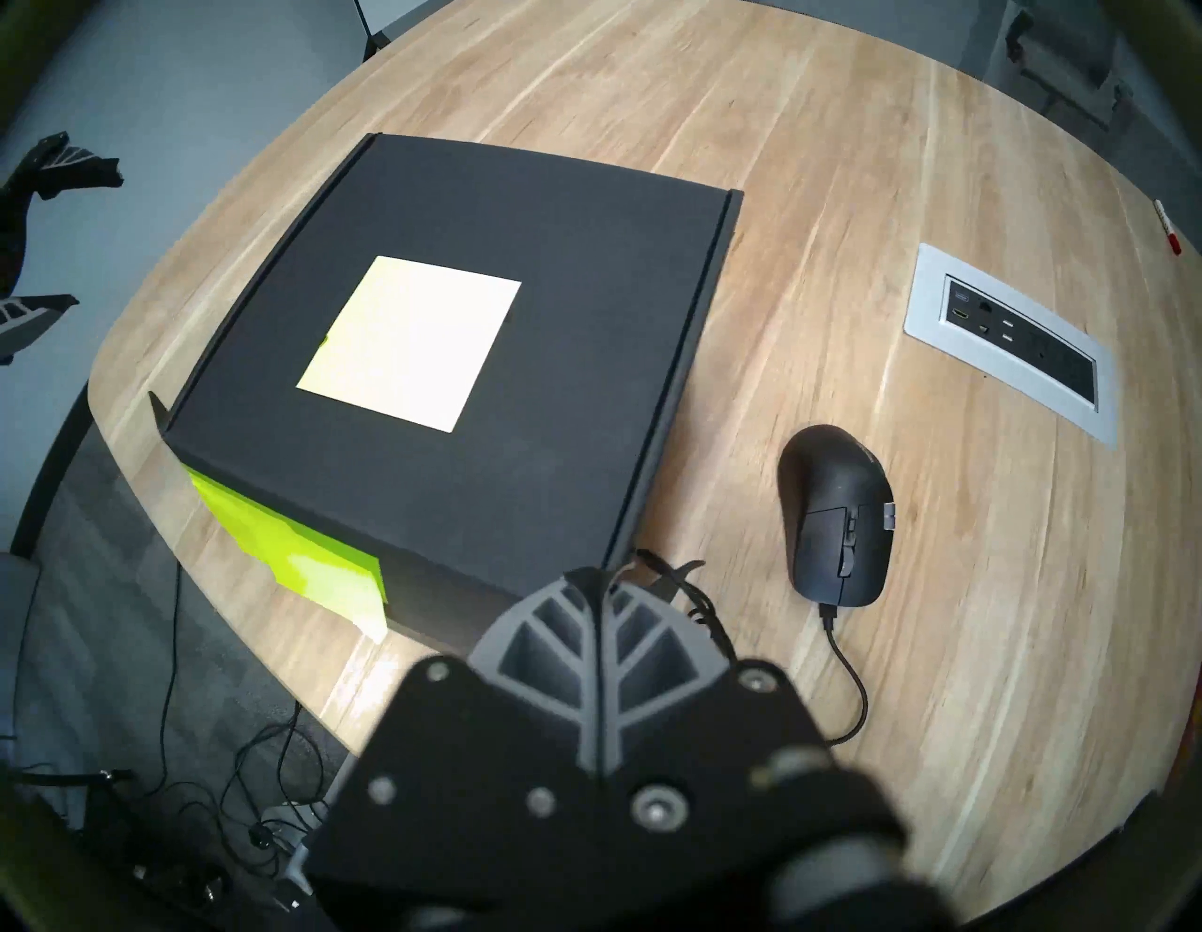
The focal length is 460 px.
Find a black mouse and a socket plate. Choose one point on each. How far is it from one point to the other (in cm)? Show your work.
Black mouse: pixel (834, 513), depth ≈ 27.2 cm
Socket plate: pixel (1010, 350), depth ≈ 34.8 cm
Difference in the image plane ≈ 25.6 cm
Depth difference = 34.8 − 27.2 = 7.6 cm
Straight-line distance = √(difference in the image plane² + depth difference²) = √(25.6² + 7.6²) = 26.7 cm
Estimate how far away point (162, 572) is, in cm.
108.1
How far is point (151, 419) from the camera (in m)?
0.368
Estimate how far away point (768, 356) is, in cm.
35.4
